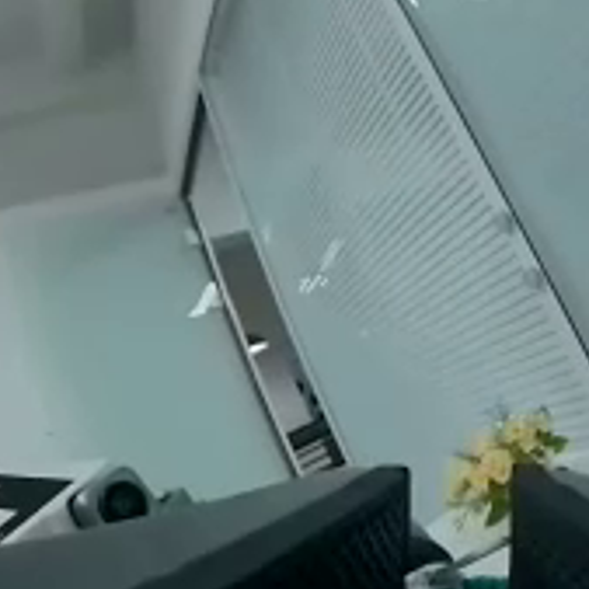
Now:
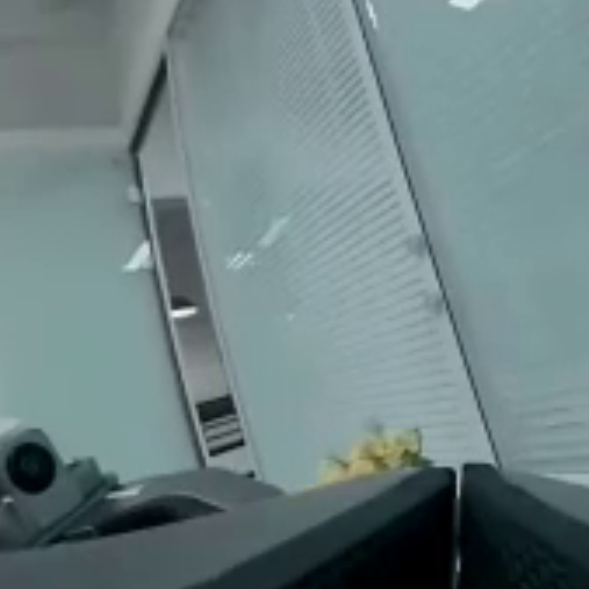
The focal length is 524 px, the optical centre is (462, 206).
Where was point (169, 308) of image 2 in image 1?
[245, 344]
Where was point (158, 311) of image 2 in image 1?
[235, 349]
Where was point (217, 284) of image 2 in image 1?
[292, 309]
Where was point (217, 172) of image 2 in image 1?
[275, 197]
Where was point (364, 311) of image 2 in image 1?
[457, 303]
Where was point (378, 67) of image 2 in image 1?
[430, 51]
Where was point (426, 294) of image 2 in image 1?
[523, 270]
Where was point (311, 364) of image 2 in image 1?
[407, 368]
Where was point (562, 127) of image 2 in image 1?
out of view
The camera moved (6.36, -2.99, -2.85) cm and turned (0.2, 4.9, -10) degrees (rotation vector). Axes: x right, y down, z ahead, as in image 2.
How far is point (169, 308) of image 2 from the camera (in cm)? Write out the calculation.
In image 1: (245, 344)
Lens distortion: too large to triangulate
Estimated depth ~ 220.9 cm
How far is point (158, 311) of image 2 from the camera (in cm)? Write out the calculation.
In image 1: (235, 349)
Lens distortion: too large to triangulate
Estimated depth ~ 219.8 cm
